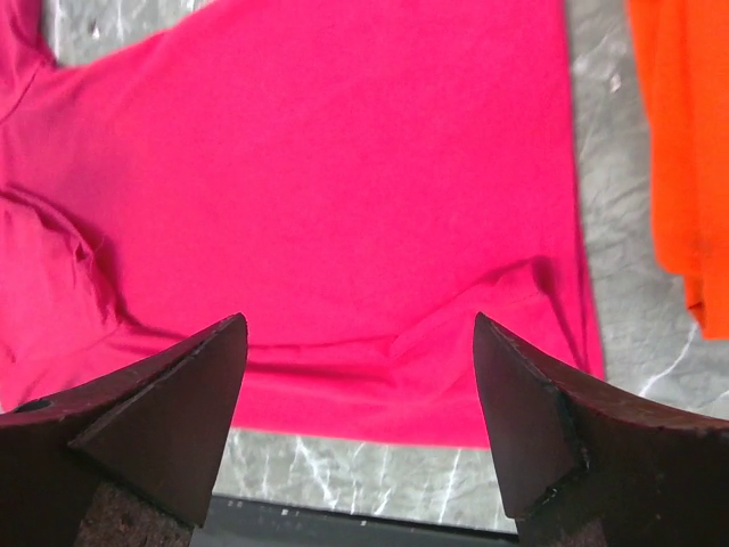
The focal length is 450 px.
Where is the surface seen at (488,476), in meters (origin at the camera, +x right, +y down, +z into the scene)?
(0.079, 0.143, 0.309)

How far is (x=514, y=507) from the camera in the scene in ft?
0.341

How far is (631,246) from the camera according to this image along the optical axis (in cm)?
23.8

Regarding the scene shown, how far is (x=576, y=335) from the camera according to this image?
257mm

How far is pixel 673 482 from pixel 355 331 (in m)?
0.269

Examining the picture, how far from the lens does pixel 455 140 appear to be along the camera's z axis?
258mm

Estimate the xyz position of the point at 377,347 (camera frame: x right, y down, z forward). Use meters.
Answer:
(0.003, 0.052, 0.309)

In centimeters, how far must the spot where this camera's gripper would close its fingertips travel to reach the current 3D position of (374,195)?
15.1

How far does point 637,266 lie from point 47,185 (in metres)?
0.477

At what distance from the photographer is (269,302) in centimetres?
33.8

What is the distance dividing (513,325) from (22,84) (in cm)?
44.2

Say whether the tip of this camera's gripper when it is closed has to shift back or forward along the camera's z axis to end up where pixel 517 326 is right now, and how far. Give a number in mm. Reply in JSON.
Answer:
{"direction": "forward", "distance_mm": 120}

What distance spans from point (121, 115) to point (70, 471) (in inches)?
14.09

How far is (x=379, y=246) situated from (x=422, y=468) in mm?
168

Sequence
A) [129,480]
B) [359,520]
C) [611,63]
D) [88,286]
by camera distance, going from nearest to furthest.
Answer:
[129,480] < [611,63] < [359,520] < [88,286]

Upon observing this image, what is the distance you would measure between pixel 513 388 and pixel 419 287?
0.185 metres

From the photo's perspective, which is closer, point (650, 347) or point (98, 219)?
point (650, 347)

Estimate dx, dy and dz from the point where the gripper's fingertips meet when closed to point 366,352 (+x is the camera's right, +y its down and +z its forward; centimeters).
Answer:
(0.0, 3.8, 16.4)

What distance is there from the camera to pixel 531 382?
0.302 ft

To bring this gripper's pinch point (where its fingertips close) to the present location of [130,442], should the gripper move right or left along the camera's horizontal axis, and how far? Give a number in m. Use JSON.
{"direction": "left", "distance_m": 0.038}

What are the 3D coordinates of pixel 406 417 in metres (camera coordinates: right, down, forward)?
(0.023, 0.103, 0.316)

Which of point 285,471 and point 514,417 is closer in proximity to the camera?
point 514,417

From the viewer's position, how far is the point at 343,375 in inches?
12.86

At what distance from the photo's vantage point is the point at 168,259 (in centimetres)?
36.8

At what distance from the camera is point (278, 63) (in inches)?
11.26

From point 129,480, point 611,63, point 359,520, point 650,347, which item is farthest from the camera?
point 359,520

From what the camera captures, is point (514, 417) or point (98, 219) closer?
point (514, 417)
